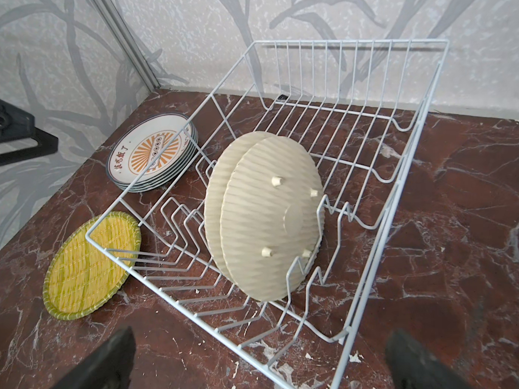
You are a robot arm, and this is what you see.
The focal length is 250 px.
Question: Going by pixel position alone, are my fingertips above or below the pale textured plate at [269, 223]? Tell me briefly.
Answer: In the picture, the fingertips are below the pale textured plate at [269, 223].

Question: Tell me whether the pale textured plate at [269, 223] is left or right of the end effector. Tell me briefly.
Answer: Right, I think.

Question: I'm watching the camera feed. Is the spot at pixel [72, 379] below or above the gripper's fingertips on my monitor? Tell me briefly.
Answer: The spot at pixel [72, 379] appears below the gripper's fingertips in the 2D image.

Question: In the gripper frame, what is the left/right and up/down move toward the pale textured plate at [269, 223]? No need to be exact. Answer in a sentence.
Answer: Move the gripper 11 millimetres to the right and 56 millimetres down.

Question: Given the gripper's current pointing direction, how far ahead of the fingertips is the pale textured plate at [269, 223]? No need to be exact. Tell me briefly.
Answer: Roughly 163 millimetres.

